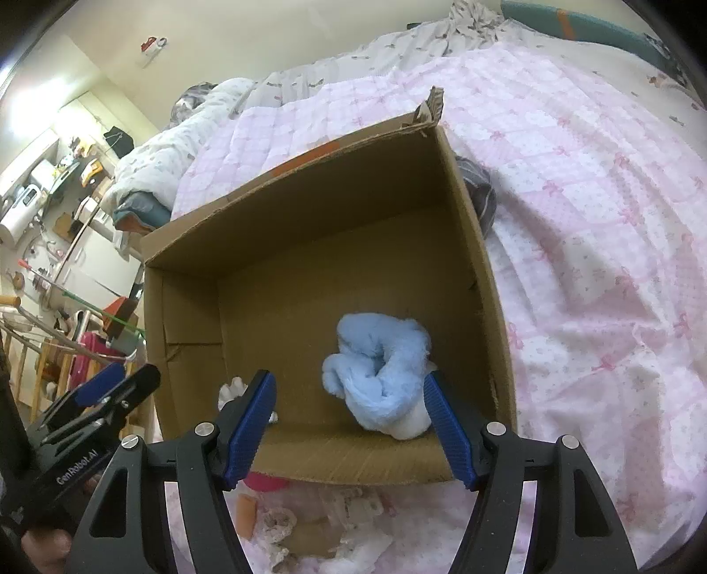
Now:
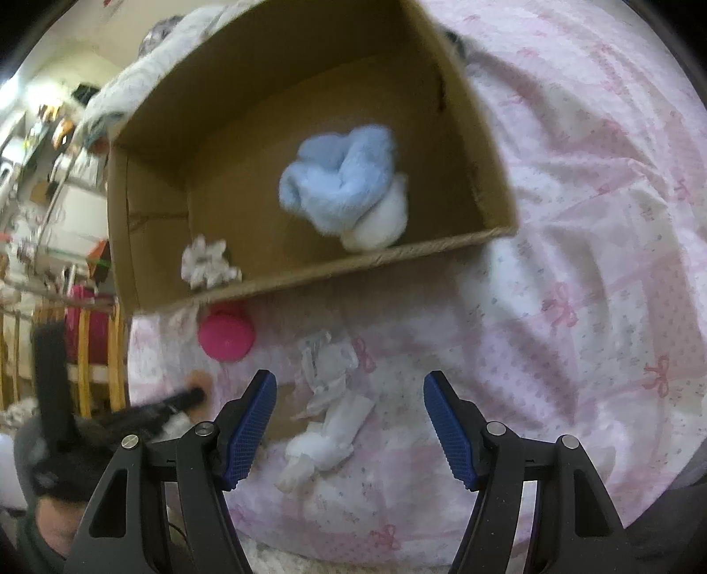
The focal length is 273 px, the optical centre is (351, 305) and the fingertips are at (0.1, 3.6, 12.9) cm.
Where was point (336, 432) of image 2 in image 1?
[363, 558]
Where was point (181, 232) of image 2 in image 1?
[216, 362]
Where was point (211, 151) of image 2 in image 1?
[247, 289]
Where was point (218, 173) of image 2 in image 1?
[255, 316]
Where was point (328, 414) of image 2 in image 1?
[356, 546]
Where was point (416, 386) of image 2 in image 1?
[429, 527]
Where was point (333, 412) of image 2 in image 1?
[361, 545]
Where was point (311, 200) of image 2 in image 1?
[355, 404]
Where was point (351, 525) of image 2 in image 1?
out of view
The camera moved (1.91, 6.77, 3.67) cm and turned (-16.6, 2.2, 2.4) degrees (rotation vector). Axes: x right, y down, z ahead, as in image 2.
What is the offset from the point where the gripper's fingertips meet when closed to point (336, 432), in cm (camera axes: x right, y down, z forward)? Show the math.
Same point in image 1: (363, 558)
Lens distortion: too large to triangulate
Estimated depth ≈ 15.5 cm
Right of the camera ≈ -0.9 cm
Down from the camera ≈ 7.8 cm
Offset = (right, down, depth) − fingertips = (-0.9, 7.8, 15.5) − (0.1, 3.6, 12.9) = (-1.0, 4.2, 2.6) cm
Is that point where the fingertips would close? no
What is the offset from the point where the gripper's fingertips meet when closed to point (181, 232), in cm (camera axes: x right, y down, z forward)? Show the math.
Same point in image 1: (216, 362)
Lens distortion: too large to triangulate
Estimated depth ≈ 24.3 cm
Right of the camera ≈ -18.2 cm
Down from the camera ≈ -7.9 cm
Offset = (right, down, depth) − fingertips = (-18.2, -7.9, 24.3) − (0.1, 3.6, 12.9) = (-18.3, -11.5, 11.4) cm
Is that point where the fingertips would close? no
